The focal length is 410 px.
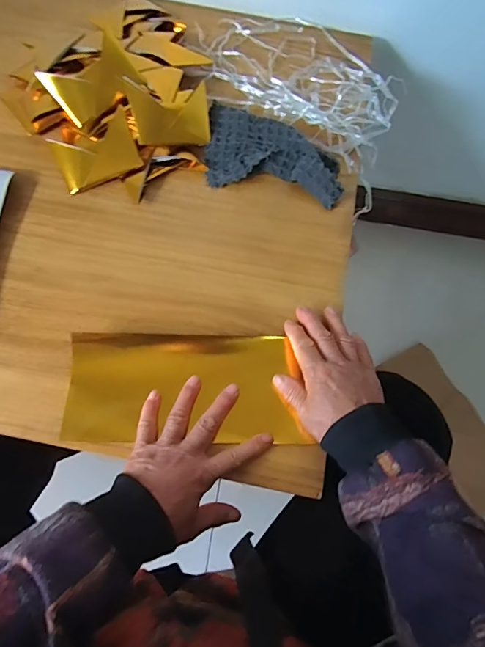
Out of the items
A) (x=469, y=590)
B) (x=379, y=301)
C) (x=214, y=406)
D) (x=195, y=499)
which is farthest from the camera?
(x=379, y=301)

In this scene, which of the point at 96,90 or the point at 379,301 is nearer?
the point at 96,90

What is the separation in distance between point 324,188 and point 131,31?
1.222 feet

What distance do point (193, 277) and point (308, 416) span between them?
194mm

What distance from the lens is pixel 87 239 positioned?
18.74 inches

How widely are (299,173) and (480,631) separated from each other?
45.5cm

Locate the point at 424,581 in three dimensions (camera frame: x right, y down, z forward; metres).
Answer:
(0.125, 0.177, 0.285)

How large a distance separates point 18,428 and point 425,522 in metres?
0.362

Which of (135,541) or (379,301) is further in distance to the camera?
(379,301)

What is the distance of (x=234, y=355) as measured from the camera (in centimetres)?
44.1

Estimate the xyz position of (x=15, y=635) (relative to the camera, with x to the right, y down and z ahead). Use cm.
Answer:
(-14.2, 19.6, 25.9)

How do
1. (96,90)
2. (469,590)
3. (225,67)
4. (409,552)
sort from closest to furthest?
(469,590) < (409,552) < (96,90) < (225,67)

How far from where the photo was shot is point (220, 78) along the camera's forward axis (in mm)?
564

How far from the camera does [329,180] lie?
0.497 m

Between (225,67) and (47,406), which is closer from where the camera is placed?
(47,406)

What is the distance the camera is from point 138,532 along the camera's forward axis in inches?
12.19

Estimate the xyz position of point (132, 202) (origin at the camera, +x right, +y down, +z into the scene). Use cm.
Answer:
(-13.2, -14.5, 49.6)

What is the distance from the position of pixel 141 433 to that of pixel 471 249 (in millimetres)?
1008

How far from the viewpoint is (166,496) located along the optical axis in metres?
0.337

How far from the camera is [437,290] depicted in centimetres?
97.7

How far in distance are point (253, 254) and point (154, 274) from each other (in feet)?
0.371

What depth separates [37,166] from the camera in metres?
0.508

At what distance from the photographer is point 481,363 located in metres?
0.917
